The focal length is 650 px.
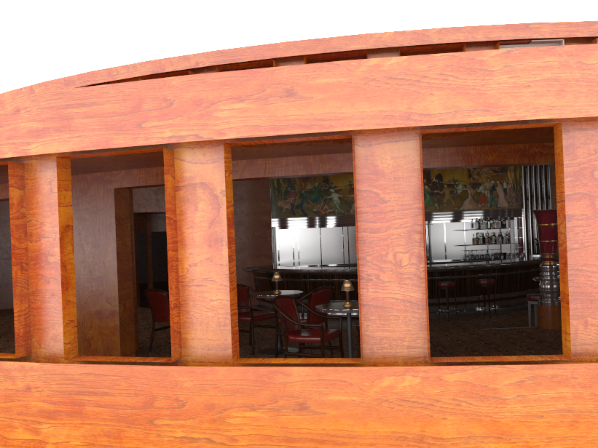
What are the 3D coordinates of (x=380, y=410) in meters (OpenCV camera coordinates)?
(0.50, 1.15, 3.96)

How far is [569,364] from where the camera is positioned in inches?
151

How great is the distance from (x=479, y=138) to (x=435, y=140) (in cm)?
42

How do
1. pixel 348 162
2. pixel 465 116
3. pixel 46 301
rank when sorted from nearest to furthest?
pixel 465 116 < pixel 46 301 < pixel 348 162

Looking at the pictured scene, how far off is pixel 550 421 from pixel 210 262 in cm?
236

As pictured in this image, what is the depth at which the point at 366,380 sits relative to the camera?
3972 mm

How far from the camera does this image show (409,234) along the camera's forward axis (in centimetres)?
416

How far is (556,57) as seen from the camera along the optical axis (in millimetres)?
3871

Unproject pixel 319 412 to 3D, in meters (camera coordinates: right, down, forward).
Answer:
(0.13, 1.18, 4.03)

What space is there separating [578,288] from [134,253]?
5.78 m

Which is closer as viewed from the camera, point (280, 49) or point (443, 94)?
point (443, 94)

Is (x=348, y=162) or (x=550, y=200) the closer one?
(x=348, y=162)

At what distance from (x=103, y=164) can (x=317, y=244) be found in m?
9.85

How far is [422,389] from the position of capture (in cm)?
393

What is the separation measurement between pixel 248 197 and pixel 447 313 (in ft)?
19.1

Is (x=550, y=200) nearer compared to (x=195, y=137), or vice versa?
(x=195, y=137)

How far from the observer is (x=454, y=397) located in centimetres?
391

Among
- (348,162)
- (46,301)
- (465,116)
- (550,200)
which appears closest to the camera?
(465,116)

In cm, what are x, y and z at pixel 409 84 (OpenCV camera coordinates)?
(68, -86, 395)

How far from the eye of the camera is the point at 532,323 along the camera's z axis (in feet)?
39.0

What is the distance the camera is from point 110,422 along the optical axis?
4357 millimetres

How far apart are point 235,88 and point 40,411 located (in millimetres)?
2635

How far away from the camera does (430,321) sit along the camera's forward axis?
41.5 feet
